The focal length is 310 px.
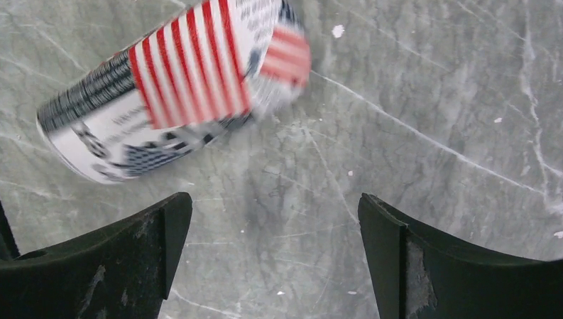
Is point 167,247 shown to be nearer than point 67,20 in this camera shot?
Yes

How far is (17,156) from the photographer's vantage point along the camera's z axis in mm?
208

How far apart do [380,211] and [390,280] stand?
0.024 metres

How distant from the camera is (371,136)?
0.699 ft

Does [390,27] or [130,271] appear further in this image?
[390,27]

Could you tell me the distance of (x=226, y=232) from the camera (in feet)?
0.804

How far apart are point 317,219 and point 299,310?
4.29 inches

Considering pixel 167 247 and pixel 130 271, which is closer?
pixel 130 271

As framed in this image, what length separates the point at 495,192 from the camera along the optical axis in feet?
0.787

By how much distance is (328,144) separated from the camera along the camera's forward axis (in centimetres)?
21.4

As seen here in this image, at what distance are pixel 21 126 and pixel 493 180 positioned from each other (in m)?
0.336

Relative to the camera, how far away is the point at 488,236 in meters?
0.261

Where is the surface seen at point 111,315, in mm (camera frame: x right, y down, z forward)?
(-46, 42, 83)

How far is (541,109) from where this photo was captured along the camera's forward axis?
0.210 metres

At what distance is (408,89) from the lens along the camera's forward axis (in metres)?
0.199

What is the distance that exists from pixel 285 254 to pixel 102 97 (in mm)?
179

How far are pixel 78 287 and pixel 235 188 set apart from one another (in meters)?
0.158

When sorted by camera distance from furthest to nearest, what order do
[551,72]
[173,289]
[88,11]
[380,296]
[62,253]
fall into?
[173,289] > [551,72] > [88,11] > [380,296] > [62,253]

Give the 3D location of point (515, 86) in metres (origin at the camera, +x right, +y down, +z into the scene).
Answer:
(0.156, -0.049, 0.201)

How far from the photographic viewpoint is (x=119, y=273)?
0.087 meters

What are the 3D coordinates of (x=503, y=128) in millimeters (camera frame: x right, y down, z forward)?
(158, -22, 215)

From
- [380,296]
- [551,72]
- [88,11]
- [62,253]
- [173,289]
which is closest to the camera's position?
[62,253]

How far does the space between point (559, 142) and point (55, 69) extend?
344 mm
